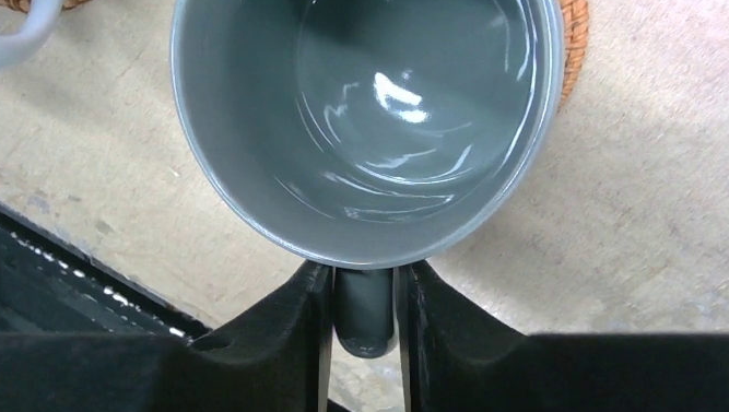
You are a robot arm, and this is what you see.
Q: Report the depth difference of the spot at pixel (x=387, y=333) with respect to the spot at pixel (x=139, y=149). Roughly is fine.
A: approx. -9 cm
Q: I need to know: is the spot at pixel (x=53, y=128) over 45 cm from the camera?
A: no
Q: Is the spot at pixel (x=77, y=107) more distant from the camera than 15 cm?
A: yes
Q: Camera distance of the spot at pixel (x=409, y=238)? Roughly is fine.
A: approx. 12 cm
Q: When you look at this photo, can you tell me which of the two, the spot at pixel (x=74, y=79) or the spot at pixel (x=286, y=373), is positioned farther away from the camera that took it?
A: the spot at pixel (x=74, y=79)
